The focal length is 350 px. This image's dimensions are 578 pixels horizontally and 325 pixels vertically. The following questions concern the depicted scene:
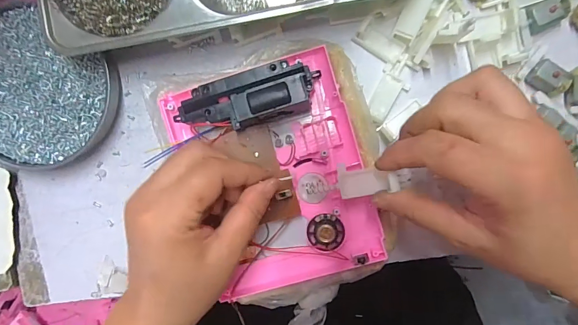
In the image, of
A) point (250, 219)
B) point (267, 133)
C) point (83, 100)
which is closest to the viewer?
point (250, 219)

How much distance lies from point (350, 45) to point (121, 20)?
18.0 cm

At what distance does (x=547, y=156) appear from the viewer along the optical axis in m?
0.17

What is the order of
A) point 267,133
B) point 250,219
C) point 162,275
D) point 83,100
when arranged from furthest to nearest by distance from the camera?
point 83,100
point 267,133
point 250,219
point 162,275

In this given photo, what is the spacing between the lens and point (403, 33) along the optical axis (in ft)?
0.90

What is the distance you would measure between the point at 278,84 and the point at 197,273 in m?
0.13

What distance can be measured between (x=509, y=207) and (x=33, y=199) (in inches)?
14.70

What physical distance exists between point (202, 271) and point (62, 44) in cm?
20.3

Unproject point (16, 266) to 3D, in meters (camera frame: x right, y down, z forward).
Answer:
(-0.253, 0.096, 0.313)

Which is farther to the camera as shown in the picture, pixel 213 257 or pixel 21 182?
pixel 21 182

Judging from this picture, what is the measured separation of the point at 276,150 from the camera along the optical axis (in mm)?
267

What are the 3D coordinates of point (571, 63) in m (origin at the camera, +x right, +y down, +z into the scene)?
(0.223, -0.078, 0.279)

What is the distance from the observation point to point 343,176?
23.7cm

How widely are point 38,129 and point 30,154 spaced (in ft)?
0.08

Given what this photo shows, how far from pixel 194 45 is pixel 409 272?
0.35 metres

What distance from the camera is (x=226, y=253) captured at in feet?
0.67

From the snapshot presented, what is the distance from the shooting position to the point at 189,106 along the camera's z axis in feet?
0.81

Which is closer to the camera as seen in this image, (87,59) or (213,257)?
(213,257)

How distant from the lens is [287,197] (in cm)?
25.6

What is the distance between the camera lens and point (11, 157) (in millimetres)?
292

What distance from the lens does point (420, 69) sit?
0.942 feet

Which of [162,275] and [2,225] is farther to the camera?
[2,225]

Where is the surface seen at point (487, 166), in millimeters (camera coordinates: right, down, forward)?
(95, 2, 166)
